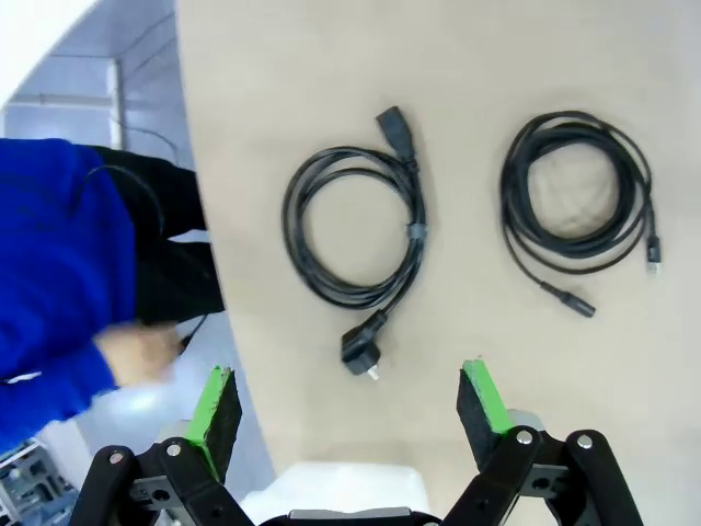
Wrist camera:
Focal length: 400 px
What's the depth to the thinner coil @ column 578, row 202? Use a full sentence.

The thinner coil @ column 578, row 202 has a depth from the camera of 303 mm.

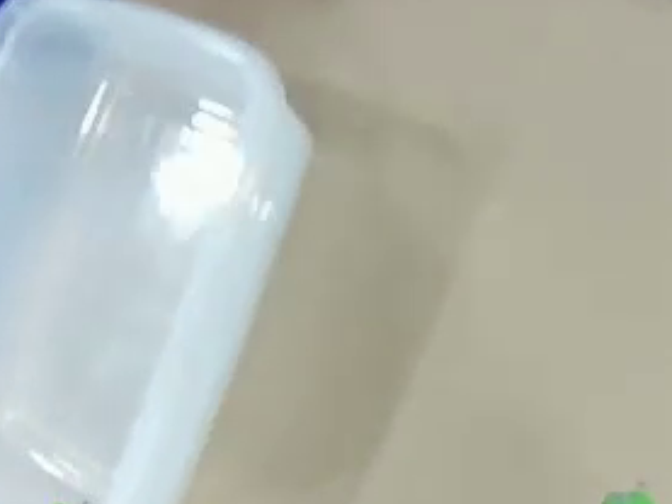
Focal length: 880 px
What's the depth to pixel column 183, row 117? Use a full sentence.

Pixel column 183, row 117 has a depth from the camera of 579 mm.

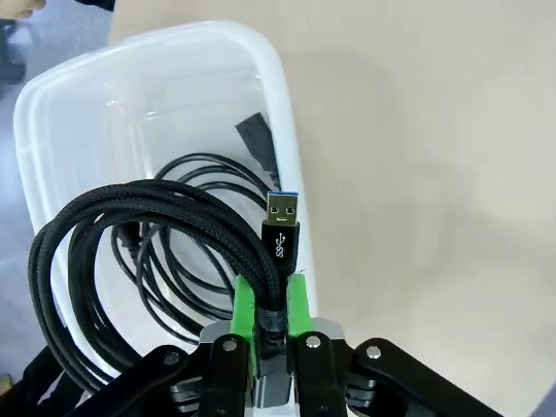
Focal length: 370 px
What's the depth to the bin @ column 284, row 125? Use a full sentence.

The bin @ column 284, row 125 has a depth from the camera of 211 mm.

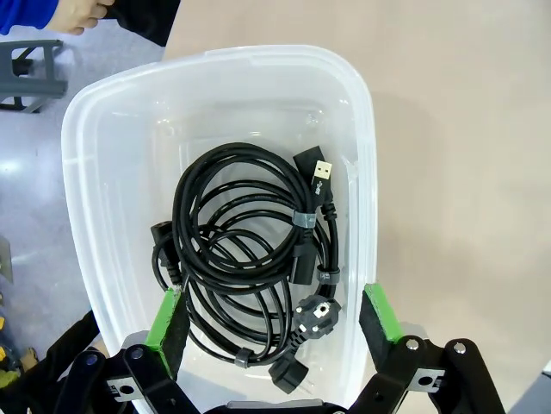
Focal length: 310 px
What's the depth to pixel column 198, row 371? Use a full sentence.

Pixel column 198, row 371 has a depth from the camera of 335 mm.

